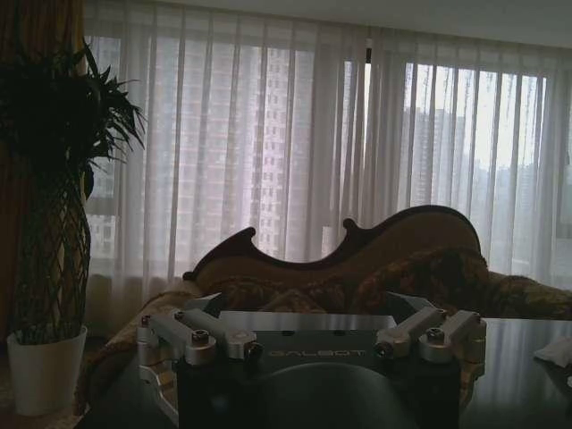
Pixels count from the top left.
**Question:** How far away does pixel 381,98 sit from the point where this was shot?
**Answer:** 2.58 m

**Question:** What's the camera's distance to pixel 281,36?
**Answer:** 2.45 m

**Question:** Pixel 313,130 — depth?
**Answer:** 2.51 m

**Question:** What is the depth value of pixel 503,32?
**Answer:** 2.30 m

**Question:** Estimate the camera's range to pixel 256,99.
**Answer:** 2.45 m

